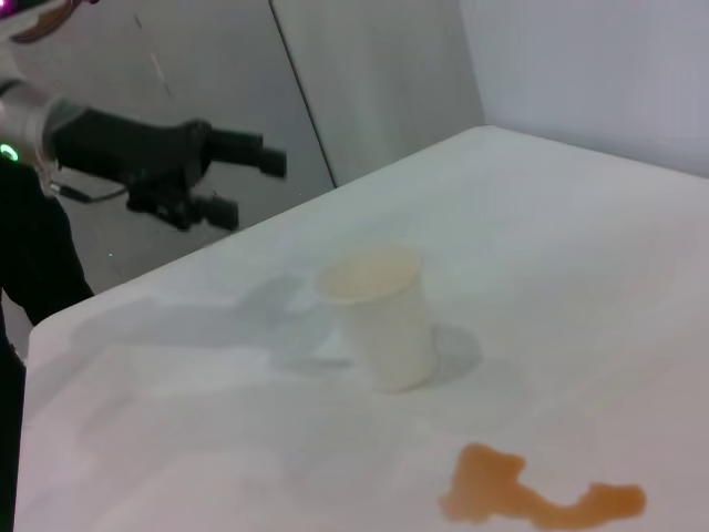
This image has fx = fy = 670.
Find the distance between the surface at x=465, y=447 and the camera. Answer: 39.5 cm
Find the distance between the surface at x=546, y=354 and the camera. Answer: 44.8 cm
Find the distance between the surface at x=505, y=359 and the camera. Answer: 45.5 cm
